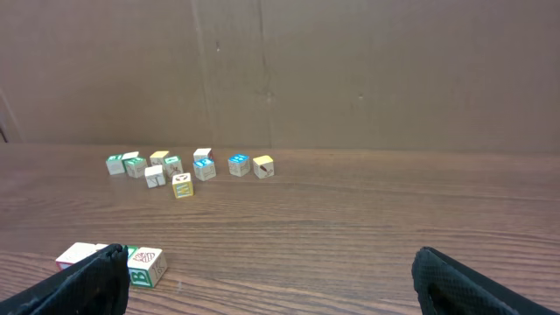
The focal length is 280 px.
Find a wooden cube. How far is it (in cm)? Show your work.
Position in the image: (181, 183)
Endpoints: (180, 174), (184, 196)
Apparent size = √((184 − 180)² + (196 − 174)²) = 22 px
True size ≈ 4.0 cm
Distance = focal length × true size ÷ apparent size = 280 × 4.0 ÷ 22 = 50.9 cm
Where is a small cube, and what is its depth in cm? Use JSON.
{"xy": [146, 262], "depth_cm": 31.4}
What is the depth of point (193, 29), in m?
0.594
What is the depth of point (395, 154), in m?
0.578
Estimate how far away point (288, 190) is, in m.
0.485
